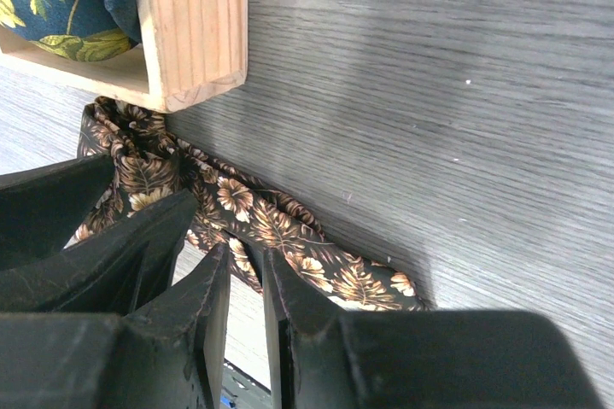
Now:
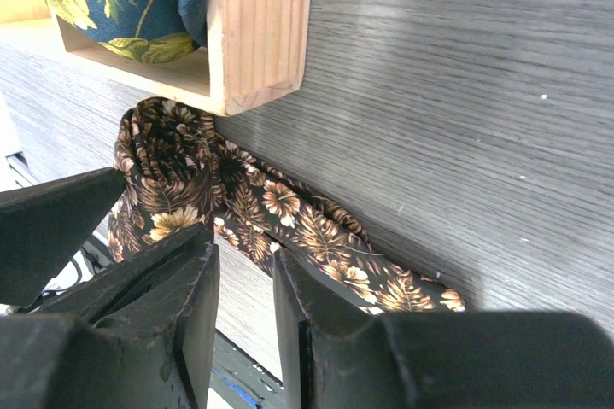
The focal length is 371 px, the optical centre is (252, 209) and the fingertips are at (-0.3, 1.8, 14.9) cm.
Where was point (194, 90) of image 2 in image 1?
[134, 88]
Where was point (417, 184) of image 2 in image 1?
[362, 172]
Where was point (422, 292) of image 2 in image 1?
[373, 277]
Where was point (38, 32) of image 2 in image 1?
out of view
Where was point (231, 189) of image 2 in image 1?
[187, 187]
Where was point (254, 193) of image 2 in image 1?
[208, 190]
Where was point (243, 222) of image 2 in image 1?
[201, 220]
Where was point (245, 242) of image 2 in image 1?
[205, 240]
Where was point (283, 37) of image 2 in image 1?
[221, 31]
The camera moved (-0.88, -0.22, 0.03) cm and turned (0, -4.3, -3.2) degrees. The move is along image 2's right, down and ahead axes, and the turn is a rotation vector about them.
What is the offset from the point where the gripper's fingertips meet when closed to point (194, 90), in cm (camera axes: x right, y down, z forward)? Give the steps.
In image 1: (134, 88)
Lens distortion: small
With the camera's turn undone = (134, 88) rotated by (0, 4.3, 3.2) degrees = (171, 85)
Parallax in x = 171 − 194 = -23 px
Pixels from centre = 171 − 252 = -81 px
Depth = (focal length × move right − pixels from centre × move ahead) ÷ parallax = (371 × (-0.88) − (-81) × 0.03) ÷ (-23) = (-326.48 − (-2.43)) ÷ (-23) = -324.05 ÷ (-23) = 14.1 cm
Right of the camera = (x − centre x) × depth ÷ focal length = (194 − 252) × 14.1 ÷ 371 = -2.2 cm
Down from the camera = (y − centre y) × depth ÷ focal length = (90 − 209) × 14.1 ÷ 371 = -4.5 cm
From the fingertips = (right, down, depth) − fingertips = (-2.2, -4.5, 14.1) − (-0.3, 1.8, 14.9) = (-1.9, -6.3, -0.8) cm
Between the fingers? no
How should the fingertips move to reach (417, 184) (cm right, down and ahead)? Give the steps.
In image 1: (362, 172)
Lens distortion: small
With the camera's turn undone = (362, 172) rotated by (0, 4.3, 3.2) degrees = (395, 178)
Parallax in x = 395 − 417 = -22 px
Pixels from centre = 395 − 252 = 143 px
Depth = (focal length × move right − pixels from centre × move ahead) ÷ parallax = (371 × (-0.88) − 143 × 0.03) ÷ (-22) = (-326.48 − 4.29) ÷ (-22) = -330.77 ÷ (-22) = 15.0 cm
Right of the camera = (x − centre x) × depth ÷ focal length = (417 − 252) × 15.0 ÷ 371 = 6.7 cm
Down from the camera = (y − centre y) × depth ÷ focal length = (184 − 209) × 15.0 ÷ 371 = -1.0 cm
From the fingertips = (right, down, depth) − fingertips = (6.7, -1.0, 15.0) − (-0.3, 1.8, 14.9) = (7.0, -2.8, 0.1) cm
Between the fingers? no
